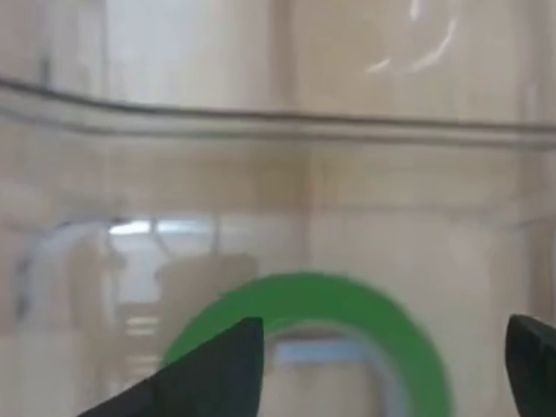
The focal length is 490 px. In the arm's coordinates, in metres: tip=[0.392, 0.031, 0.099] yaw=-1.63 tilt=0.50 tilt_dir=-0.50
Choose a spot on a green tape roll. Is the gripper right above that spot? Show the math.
Green tape roll: pixel (319, 377)
Spot straight below the gripper: (319, 317)
Offset right in the image ≈ 0.005 m
Offset up in the image ≈ -0.028 m
Image right, in the arm's axes = (cos(yaw), sin(yaw)) = (cos(-1.63), sin(-1.63)) = (-0.059, -0.998)
Image up, in the arm's axes = (-sin(yaw), cos(yaw)) = (0.998, -0.059)
Move = offset right × image right + offset up × image up = 0.005 × (-0.059, -0.998) + (-0.028) × (0.998, -0.059) = (-0.028, -0.003) m
Target = tip + move = (0.392, 0.031) + (-0.028, -0.003) = (0.364, 0.028) m
Distance to move = √((-0.028)² + (-0.003)²) = 0.028 m
Lined up (within 0.02 m)? 0.028 ≥ 0.02, so no
